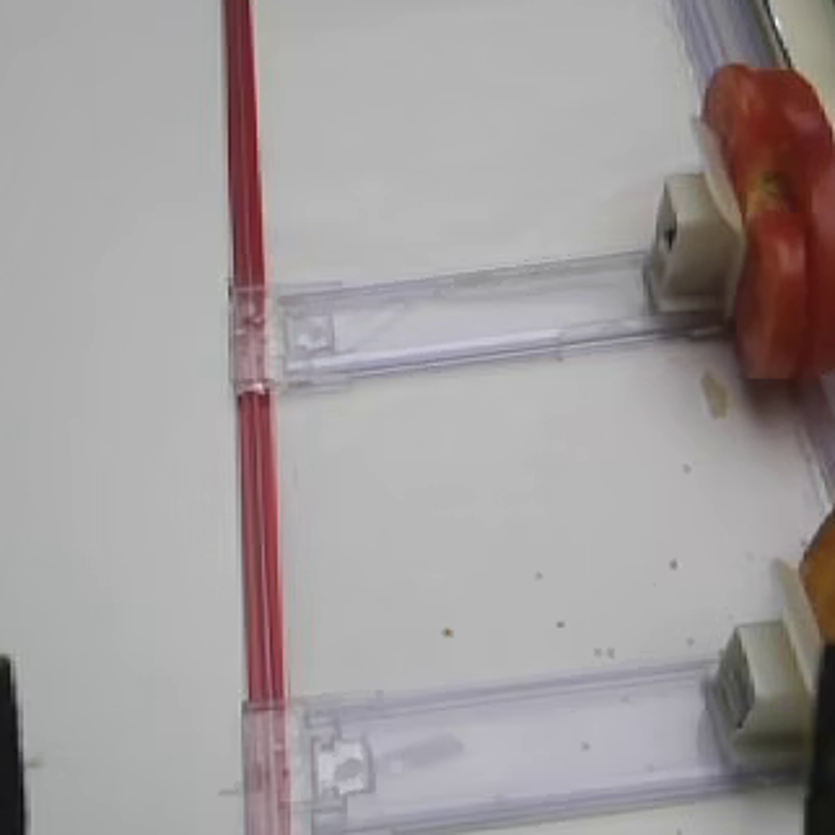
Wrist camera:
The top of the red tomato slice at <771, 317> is 59 millimetres above the tabletop.
